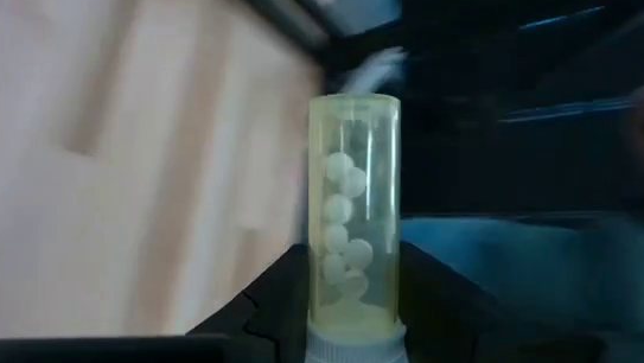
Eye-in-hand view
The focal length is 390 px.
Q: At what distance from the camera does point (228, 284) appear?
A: around 0.356 m
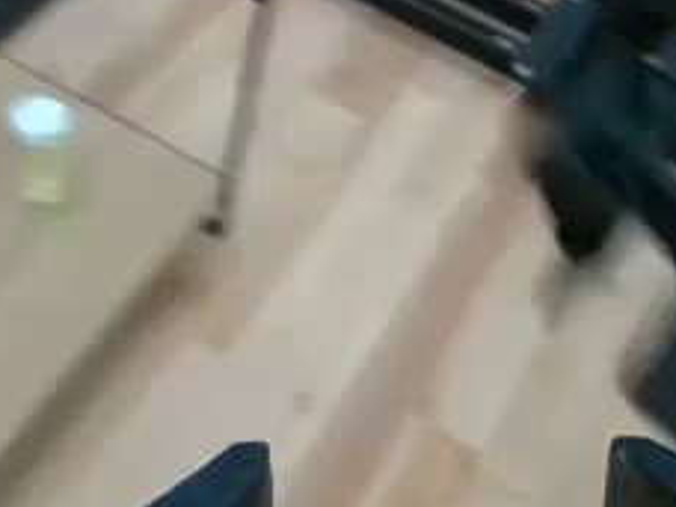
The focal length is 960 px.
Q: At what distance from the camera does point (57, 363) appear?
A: around 0.469 m
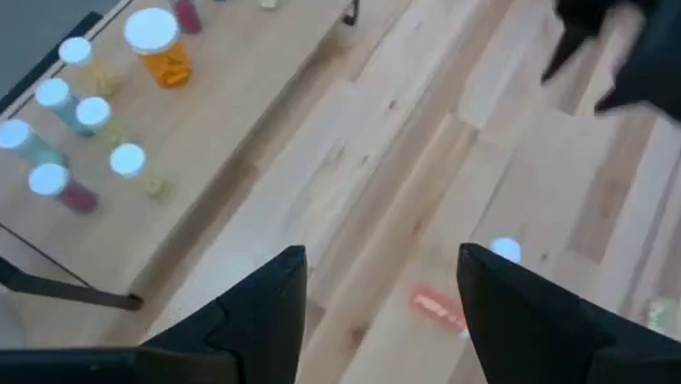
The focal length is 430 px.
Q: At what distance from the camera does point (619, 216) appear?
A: around 0.472 m
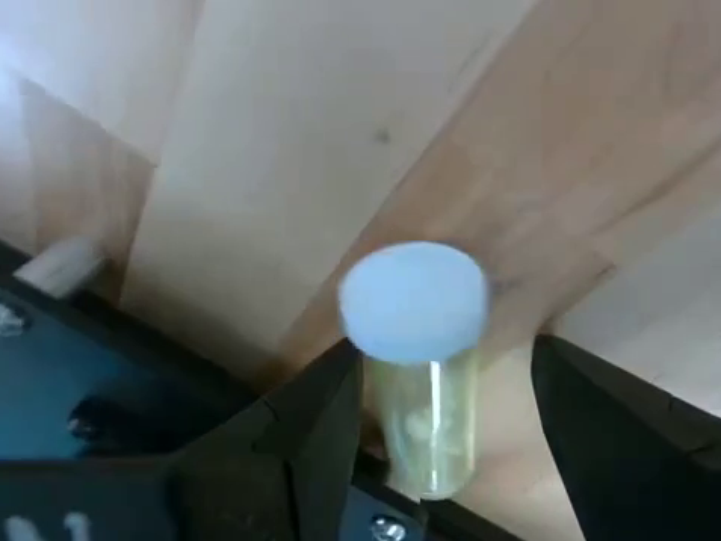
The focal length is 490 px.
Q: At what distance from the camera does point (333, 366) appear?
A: around 0.087 m
